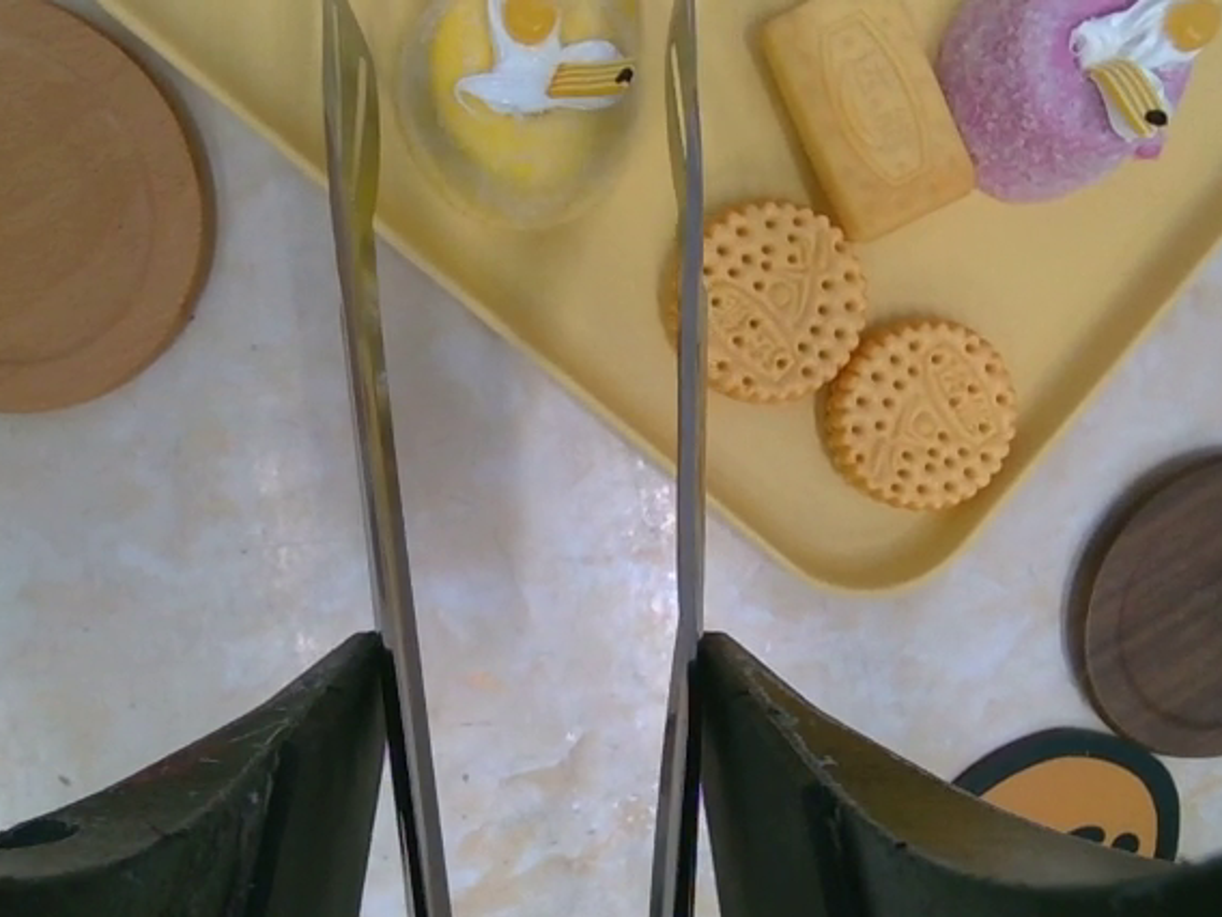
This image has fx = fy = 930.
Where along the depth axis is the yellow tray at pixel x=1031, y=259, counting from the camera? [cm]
23.8 cm
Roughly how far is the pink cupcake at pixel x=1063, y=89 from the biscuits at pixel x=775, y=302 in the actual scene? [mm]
76 mm
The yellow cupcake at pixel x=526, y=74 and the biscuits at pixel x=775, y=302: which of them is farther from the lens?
the biscuits
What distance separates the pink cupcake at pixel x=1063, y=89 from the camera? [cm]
20.3 cm
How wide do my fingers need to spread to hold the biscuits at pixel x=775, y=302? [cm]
3.9 cm
